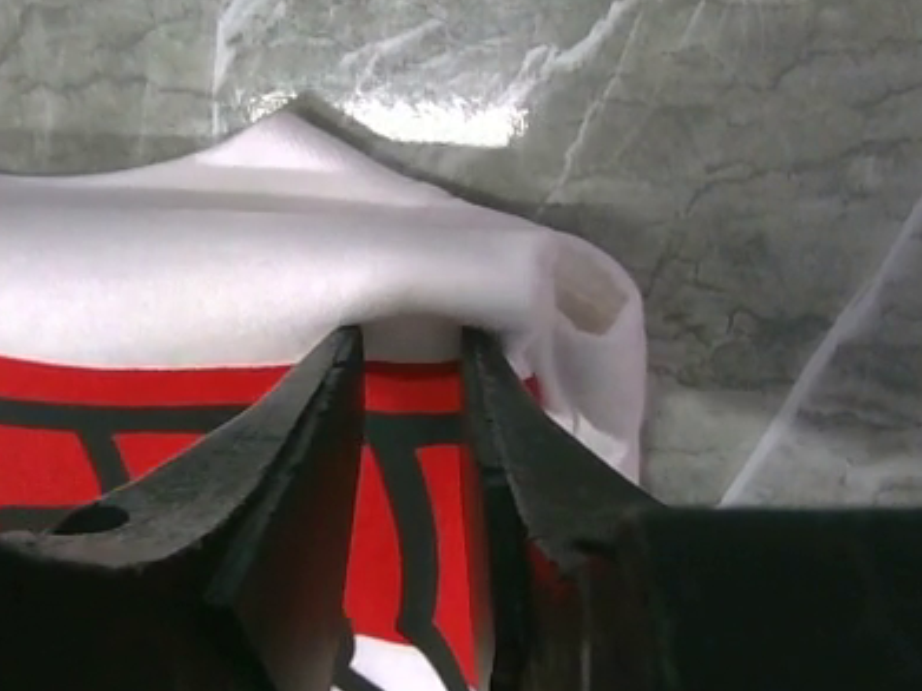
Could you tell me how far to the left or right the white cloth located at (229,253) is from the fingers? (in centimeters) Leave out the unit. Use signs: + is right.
-3.1
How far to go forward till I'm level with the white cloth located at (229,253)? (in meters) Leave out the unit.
0.018
